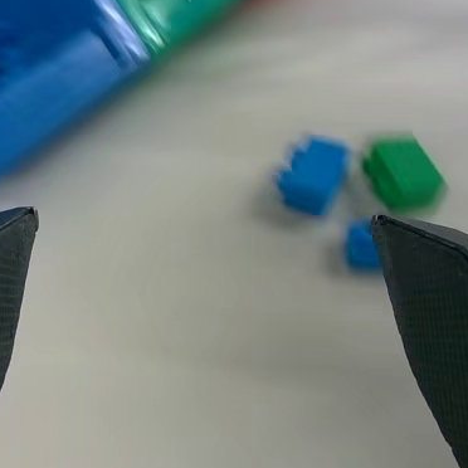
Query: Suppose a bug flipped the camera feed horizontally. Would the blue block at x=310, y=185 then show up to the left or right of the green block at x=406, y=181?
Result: right
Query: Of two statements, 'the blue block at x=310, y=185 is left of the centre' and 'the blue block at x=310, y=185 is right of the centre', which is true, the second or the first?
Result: the second
